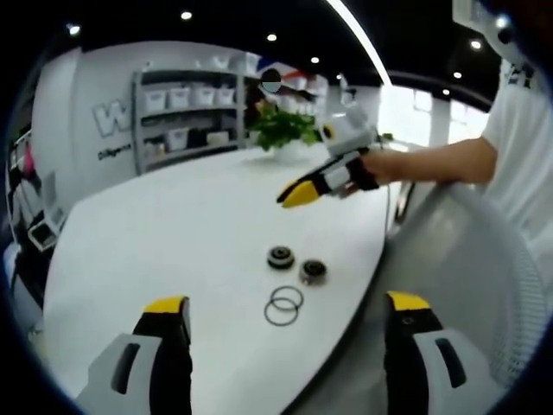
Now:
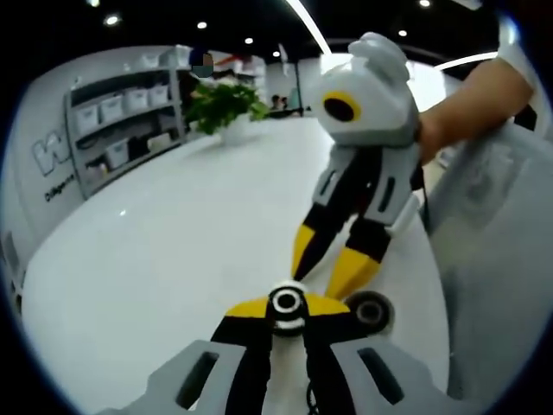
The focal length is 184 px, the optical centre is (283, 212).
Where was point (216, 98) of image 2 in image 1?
[275, 124]
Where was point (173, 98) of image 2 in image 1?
[237, 102]
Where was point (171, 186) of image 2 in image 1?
[230, 185]
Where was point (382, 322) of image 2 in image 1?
[317, 273]
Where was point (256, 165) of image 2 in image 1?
hidden
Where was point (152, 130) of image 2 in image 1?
[213, 126]
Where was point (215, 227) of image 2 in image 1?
[257, 218]
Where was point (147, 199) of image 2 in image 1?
[211, 189]
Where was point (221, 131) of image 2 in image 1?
[275, 150]
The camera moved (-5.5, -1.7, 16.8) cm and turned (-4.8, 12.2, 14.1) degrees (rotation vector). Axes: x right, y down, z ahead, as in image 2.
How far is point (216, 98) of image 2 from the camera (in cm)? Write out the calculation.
Same point in image 1: (275, 124)
Lens distortion: too large to triangulate
Estimated depth ≈ 57.9 cm
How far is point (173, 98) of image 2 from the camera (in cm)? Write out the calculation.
Same point in image 1: (237, 102)
Lens distortion: too large to triangulate
Estimated depth ≈ 164.8 cm
